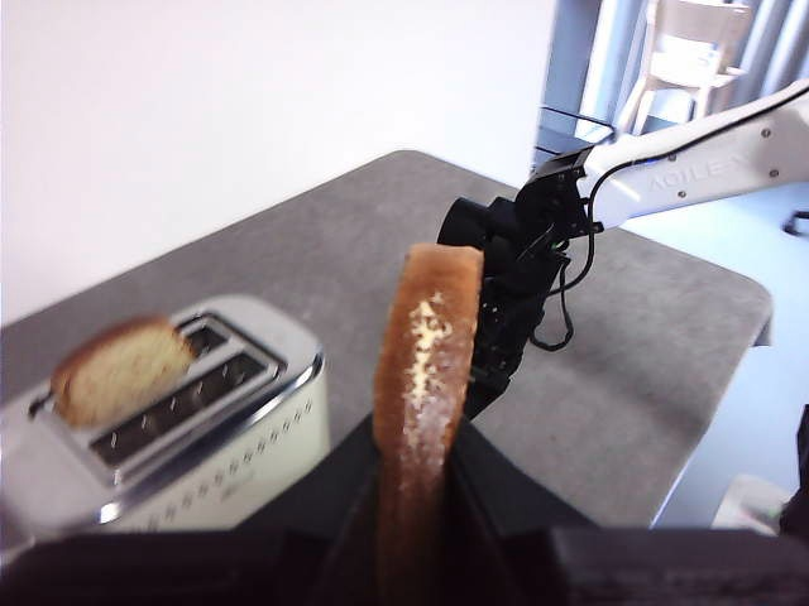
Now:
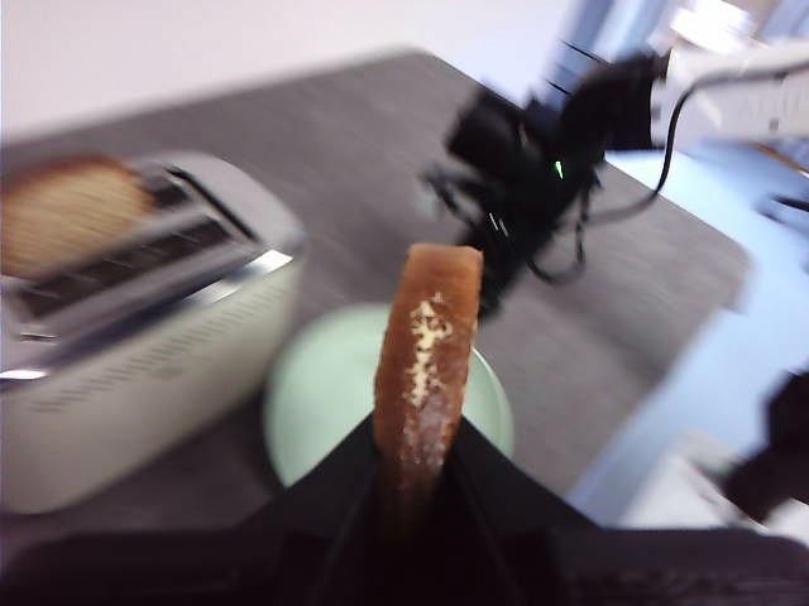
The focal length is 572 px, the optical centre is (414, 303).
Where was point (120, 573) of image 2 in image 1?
on the gripper
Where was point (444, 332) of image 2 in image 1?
moved
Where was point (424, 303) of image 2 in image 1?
moved
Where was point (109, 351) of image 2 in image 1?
[169, 484]
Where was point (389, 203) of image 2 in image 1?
hidden
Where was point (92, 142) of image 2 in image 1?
[139, 296]
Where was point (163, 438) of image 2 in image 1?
hidden
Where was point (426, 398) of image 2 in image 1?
moved
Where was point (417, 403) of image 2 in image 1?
moved
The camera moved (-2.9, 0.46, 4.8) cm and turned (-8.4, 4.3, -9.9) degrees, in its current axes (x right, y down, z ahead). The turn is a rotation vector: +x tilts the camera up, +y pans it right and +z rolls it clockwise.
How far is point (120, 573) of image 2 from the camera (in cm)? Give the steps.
Same point in image 1: it moves with the camera, so can't triangulate
Depth ~ 5.3 cm
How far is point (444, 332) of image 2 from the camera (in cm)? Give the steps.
Same point in image 1: it moved, so can't triangulate
Depth ~ 9.9 cm
